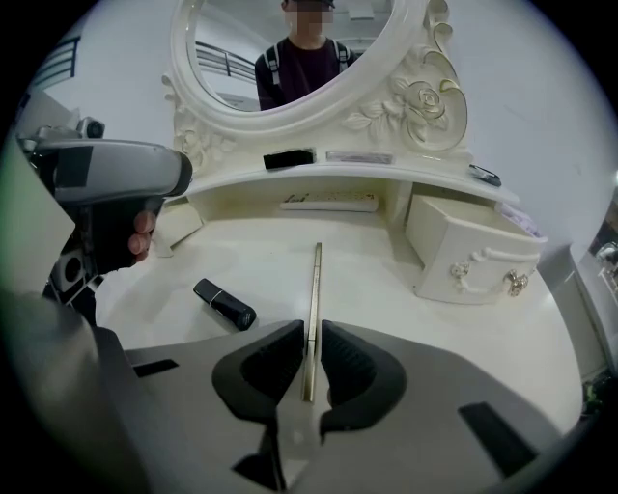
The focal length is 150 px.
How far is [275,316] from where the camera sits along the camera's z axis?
12.2 centimetres

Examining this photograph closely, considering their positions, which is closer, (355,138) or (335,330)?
(335,330)

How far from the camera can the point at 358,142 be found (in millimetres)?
215

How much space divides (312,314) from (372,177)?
0.151 meters

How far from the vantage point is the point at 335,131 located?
21.3 centimetres

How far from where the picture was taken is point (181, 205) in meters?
0.256

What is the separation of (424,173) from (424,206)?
0.119ft

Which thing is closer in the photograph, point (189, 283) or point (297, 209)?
point (189, 283)

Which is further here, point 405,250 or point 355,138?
point 355,138

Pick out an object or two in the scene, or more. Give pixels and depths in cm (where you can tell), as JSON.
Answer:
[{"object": "small drawer", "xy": [473, 252]}, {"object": "thin gold eyebrow pencil", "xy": [313, 290], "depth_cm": 13.9}, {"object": "black lipstick tube", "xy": [225, 303], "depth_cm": 11.6}]

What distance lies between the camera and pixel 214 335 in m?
0.110

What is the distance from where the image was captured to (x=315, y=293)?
0.136 m

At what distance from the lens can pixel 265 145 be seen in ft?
0.828

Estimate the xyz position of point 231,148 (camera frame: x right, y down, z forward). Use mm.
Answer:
(-184, -231, 270)

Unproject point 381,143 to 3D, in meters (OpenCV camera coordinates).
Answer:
(0.120, -0.182, 0.205)

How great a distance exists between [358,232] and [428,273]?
0.115 meters

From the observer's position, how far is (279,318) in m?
0.120

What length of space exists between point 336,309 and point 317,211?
0.612 ft
